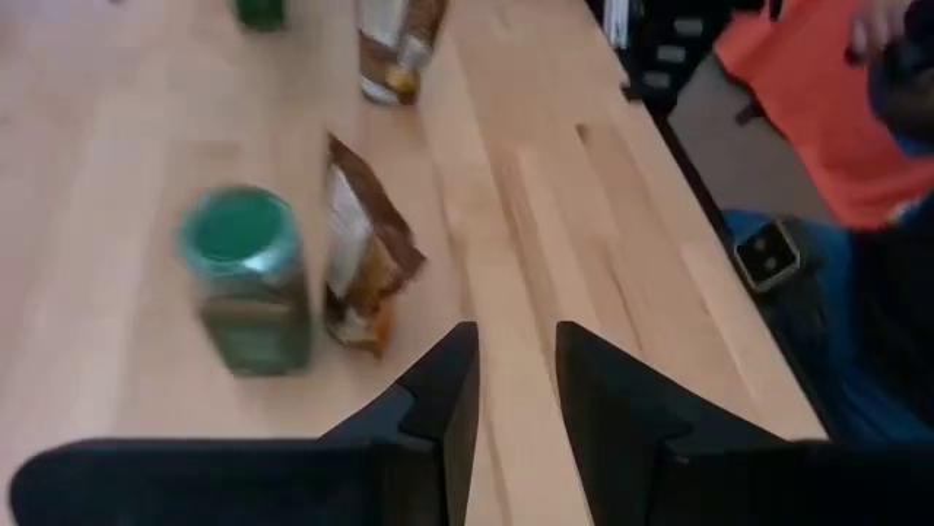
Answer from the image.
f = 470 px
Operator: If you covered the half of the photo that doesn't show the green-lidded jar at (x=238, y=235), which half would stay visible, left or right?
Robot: left
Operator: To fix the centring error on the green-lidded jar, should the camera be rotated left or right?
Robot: left
